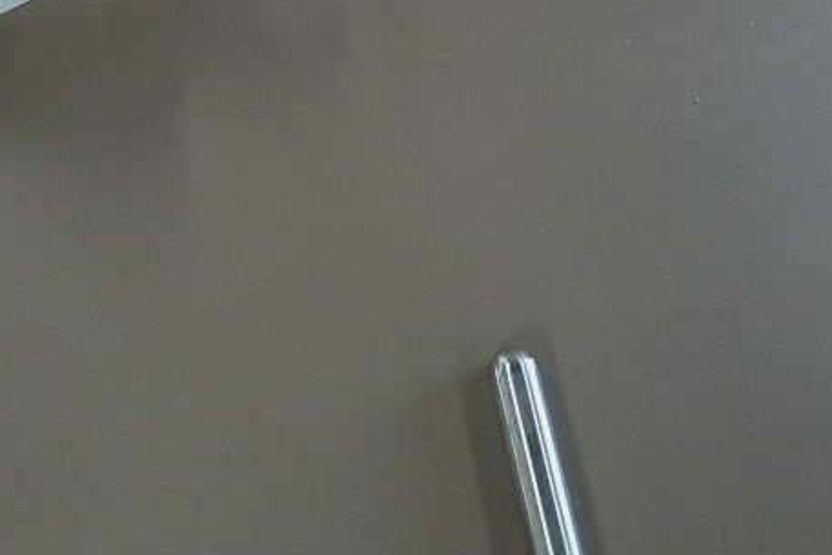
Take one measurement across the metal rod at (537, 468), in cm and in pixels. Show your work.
Actual size ≈ 2.2 cm
Edge pixels: (513, 475), (561, 463)
Size in pixels = √((561 - 513)² + (475 - 463)²) = 49 px
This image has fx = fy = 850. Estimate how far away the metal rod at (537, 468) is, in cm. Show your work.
Distance = focal length · actual size / size in pixels = 850 · 2.2 / 49 = 38.2 cm
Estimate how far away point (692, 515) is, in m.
0.400
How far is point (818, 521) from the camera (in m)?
0.406
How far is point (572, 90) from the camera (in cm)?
45.4
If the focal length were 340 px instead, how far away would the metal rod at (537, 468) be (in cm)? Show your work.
Distance = focal length · actual size / size in pixels = 340 · 2.2 / 49 = 15.3 cm
